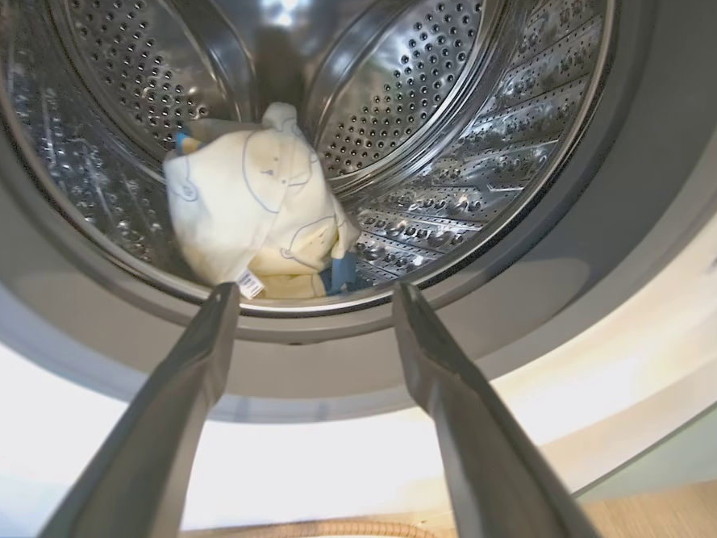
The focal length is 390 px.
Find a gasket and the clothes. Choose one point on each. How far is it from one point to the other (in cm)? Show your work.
Gasket: at (651, 160), depth ≈ 16.4 cm
Clothes: at (256, 206), depth ≈ 30.0 cm
Gap across the image ≈ 19.1 cm
Depth gap = 30.0 - 16.4 = 13.6 cm
Distance = sqrt(gap across the image^2 + depth gap^2) = sqrt(19.1^2 + 13.6^2) = 23.4 cm
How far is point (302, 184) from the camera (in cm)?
30.9
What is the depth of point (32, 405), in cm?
21.4
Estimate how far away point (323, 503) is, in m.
0.328
